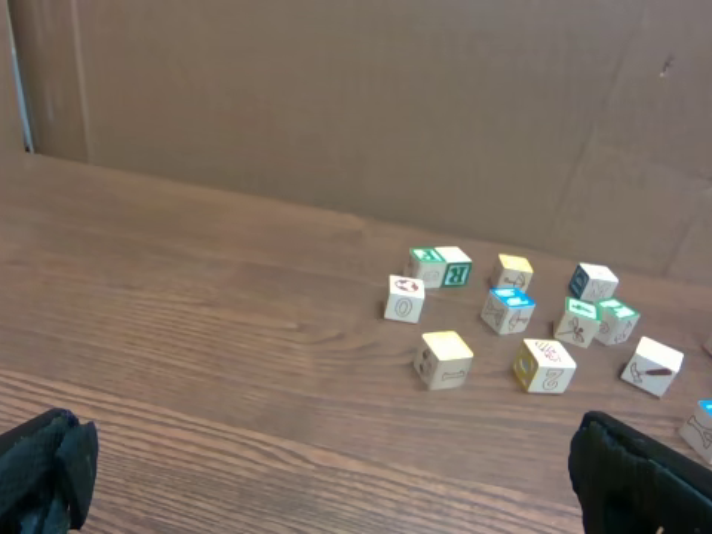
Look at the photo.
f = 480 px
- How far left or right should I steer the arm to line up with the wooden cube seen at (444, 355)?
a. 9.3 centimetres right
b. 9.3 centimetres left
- a
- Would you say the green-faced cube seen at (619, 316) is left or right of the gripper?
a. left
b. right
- b
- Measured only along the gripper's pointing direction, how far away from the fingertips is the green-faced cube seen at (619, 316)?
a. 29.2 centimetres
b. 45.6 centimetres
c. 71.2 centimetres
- a
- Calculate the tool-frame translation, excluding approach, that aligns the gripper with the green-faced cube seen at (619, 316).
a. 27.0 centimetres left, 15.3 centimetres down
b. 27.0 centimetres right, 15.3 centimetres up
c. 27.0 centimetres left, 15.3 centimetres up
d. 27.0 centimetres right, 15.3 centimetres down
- d
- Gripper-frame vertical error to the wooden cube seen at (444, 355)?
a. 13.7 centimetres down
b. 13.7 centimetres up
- a
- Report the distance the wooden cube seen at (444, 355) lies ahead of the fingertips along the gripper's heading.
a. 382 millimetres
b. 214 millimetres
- b
